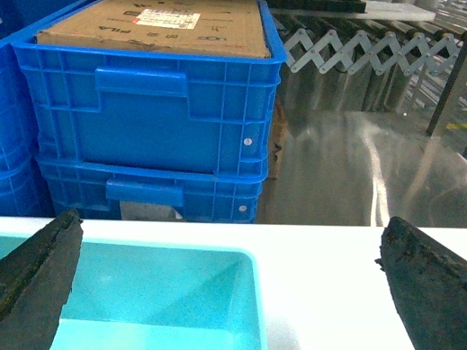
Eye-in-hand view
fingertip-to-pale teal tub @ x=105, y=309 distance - 27.7 cm
